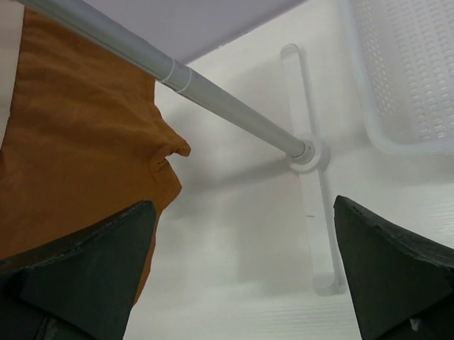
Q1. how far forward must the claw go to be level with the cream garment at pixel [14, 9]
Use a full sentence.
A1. Projected onto the approach axis, the distance from the fingertips to the cream garment at pixel [14, 9] comes to 205 mm.

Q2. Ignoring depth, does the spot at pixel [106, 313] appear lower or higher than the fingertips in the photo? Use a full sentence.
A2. The spot at pixel [106, 313] is lower in the photo.

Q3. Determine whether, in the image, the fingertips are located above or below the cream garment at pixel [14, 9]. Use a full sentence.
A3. The fingertips appear below the cream garment at pixel [14, 9] in the image.

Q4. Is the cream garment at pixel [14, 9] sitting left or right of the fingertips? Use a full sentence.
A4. The side of the gripper that the cream garment at pixel [14, 9] is on is the left.

